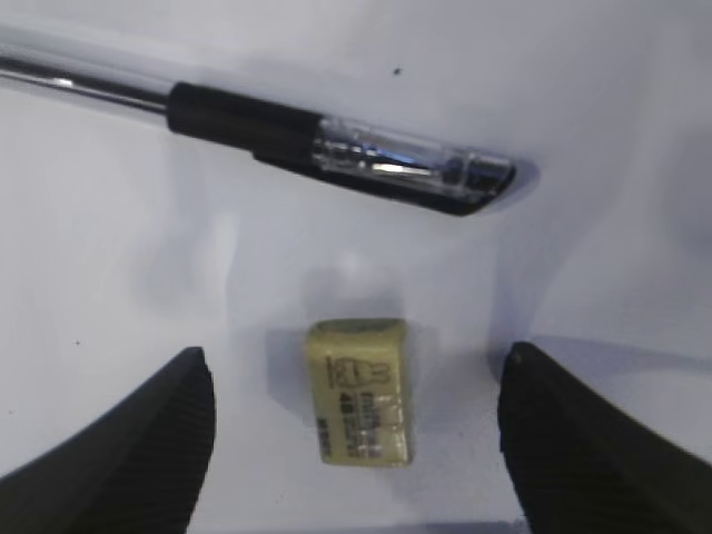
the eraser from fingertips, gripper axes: Right by 0.2 cm / down by 0.5 cm / back by 0.4 cm.
